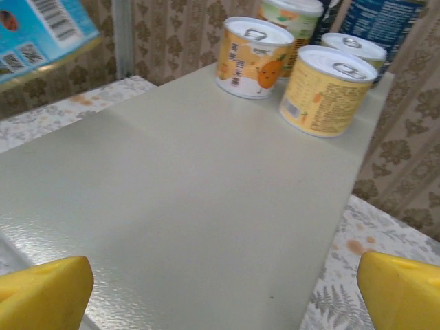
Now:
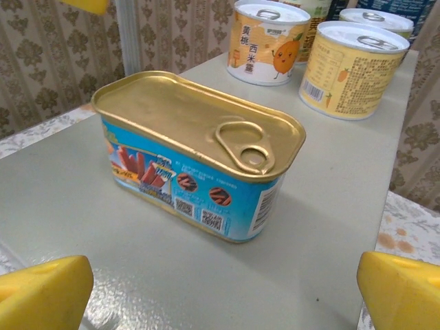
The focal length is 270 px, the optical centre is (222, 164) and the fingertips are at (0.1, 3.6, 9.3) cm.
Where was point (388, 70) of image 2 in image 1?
[357, 96]
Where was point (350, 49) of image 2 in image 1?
[325, 75]
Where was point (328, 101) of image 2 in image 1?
[304, 119]
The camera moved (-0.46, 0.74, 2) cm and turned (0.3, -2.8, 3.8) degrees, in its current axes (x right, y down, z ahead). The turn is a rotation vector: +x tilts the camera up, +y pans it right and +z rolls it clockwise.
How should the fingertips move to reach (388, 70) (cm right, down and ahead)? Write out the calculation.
In image 1: (357, 96)
Lens distortion: small
With the camera's turn undone = (357, 96) rotated by (-0.3, 2.8, -3.8) degrees = (369, 86)
Parallax in x = 369 - 388 = -19 px
Pixels from centre = 369 - 222 = 147 px
Depth = (focal length × move right - pixels from centre × move ahead) / parallax = (270 × (-0.46) - 147 × 2) / (-19) = (-124.2 - 294) / (-19) = -418.2 / (-19) = 22.0 cm
Right of the camera ≈ 13.8 cm
Down from the camera ≈ -7.8 cm
Offset = (right, down, depth) - fingertips = (13.8, -7.8, 22.0) - (0.1, 3.6, 9.3) = (13.7, -11.4, 12.7) cm
Would the fingertips close on that exact spot? no
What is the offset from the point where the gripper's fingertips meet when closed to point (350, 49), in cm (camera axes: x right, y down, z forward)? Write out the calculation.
In image 1: (325, 75)
Lens distortion: small
With the camera's turn undone = (325, 75) rotated by (-0.3, 2.8, -3.8) degrees = (334, 68)
Parallax in y = 68 - 49 = 19 px
Pixels from centre = 68 - 164 = -96 px
Depth = (focal length × move down - pixels from centre × move ahead) / parallax = (270 × 0.74 - (-96) × 2) / 19 = (199.8 - (-192)) / 19 = 391.8 / 19 = 20.6 cm
Right of the camera ≈ 10.0 cm
Down from the camera ≈ -9.0 cm
Offset = (right, down, depth) - fingertips = (10.0, -9.0, 20.6) - (0.1, 3.6, 9.3) = (9.9, -12.6, 11.3) cm
Would the fingertips close on that exact spot? no
